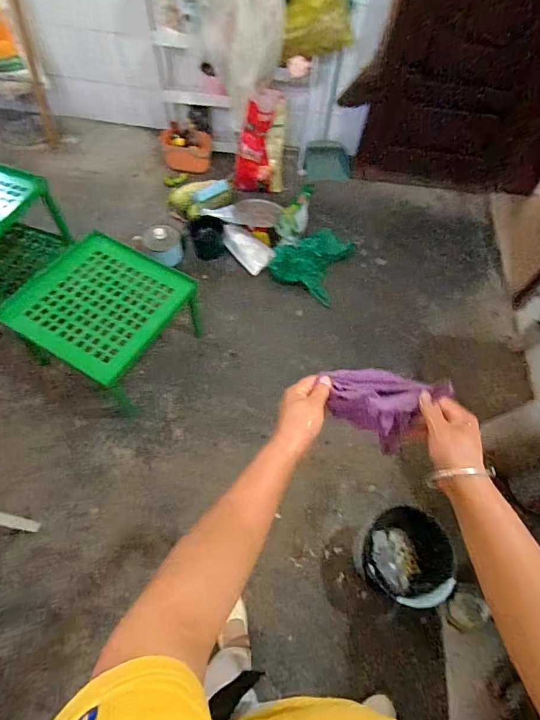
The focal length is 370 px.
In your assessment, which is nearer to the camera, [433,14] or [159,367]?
[159,367]

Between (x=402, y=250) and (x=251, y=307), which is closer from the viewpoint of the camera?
(x=251, y=307)

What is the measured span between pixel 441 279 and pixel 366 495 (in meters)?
1.145

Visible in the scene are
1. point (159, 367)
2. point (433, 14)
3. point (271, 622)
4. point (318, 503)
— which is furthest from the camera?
point (433, 14)

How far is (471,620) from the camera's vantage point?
3.412 ft

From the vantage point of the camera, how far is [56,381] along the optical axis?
149.1cm

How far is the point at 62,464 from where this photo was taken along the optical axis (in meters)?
1.383

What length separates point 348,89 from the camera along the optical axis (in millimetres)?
2124

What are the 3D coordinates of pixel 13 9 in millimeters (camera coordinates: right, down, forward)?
(-1276, -1745, 1866)

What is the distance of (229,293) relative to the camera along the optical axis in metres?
1.762

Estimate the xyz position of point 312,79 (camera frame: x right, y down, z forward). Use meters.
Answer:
(0.215, -1.421, 1.904)

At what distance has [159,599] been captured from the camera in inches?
11.79

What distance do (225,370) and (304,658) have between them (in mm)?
1038

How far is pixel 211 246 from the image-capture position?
1888mm

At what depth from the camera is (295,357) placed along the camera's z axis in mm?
1721

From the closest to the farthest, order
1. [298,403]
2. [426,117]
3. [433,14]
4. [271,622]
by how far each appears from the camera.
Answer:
[298,403]
[271,622]
[433,14]
[426,117]

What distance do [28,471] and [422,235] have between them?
2.058 metres

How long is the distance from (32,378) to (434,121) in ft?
7.799

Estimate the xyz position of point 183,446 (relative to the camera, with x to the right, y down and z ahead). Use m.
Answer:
(-0.335, 0.332, 1.441)

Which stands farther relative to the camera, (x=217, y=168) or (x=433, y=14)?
(x=217, y=168)

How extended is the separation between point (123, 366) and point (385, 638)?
3.821 feet

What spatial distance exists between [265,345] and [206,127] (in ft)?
4.381

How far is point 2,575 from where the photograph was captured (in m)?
1.147
